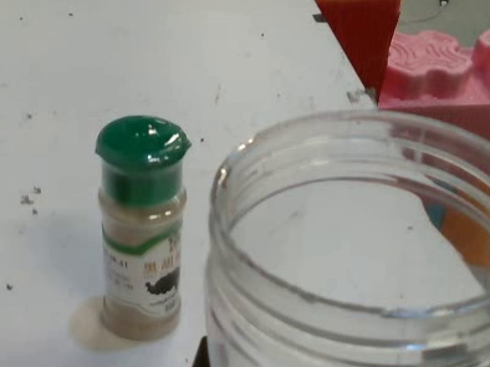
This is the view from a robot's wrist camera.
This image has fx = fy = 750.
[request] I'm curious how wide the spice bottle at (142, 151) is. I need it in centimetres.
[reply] 3.3 centimetres.
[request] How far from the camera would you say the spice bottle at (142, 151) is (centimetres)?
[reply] 29.1 centimetres.
